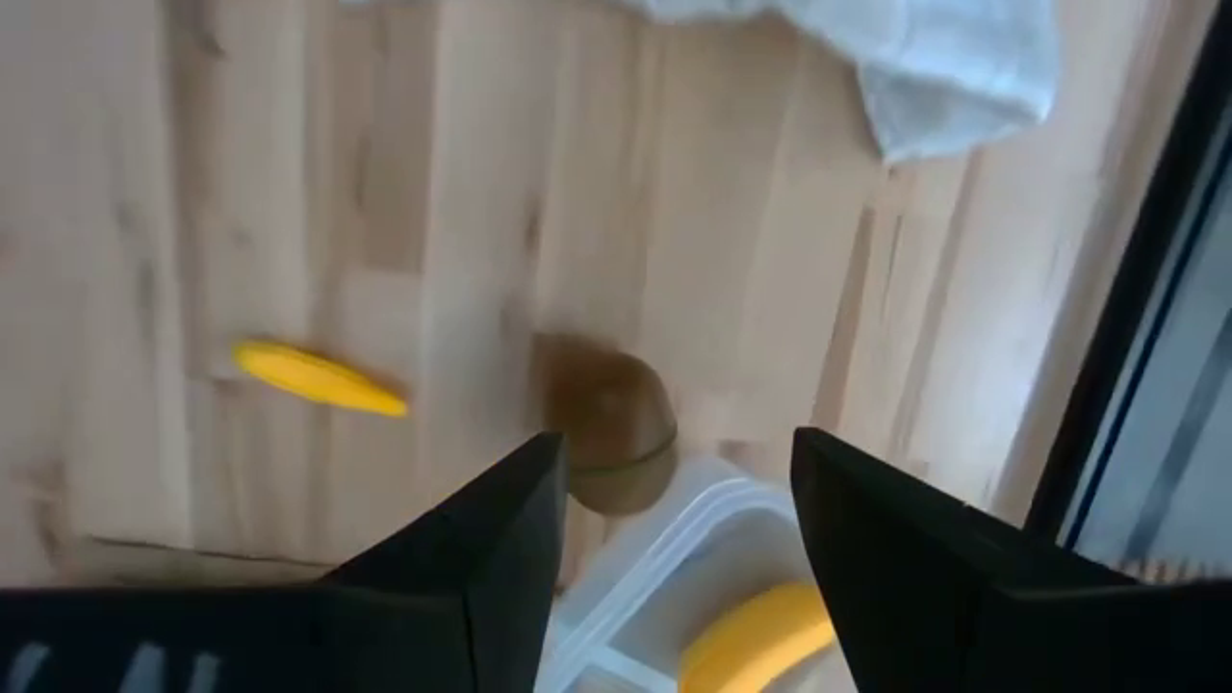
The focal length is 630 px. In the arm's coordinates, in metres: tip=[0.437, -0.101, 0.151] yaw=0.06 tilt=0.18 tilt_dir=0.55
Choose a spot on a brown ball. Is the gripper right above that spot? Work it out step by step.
Brown ball: pixel (607, 418)
Spot straight below the gripper: (591, 291)
Error right in the image ≈ 0.001 m
Error up in the image ≈ -0.040 m
Image right, in the arm's axes = (cos(yaw), sin(yaw)) = (cos(0.06), sin(0.06)) = (0.998, 0.060)
Image up, in the arm's axes = (-sin(yaw), cos(yaw)) = (-0.060, 0.998)
Move = error right * image right + error up * image up = 0.001 * (0.998, 0.060) + (-0.040) * (-0.060, 0.998) = (0.003, -0.040) m
Target = tip + move = (0.437, -0.101) + (0.003, -0.040) = (0.440, -0.141) m
Distance to move = sqrt(0.003^2 + (-0.040)^2) = 0.040 m
Lined up (within 0.02 m)? 0.040 >= 0.02, so no
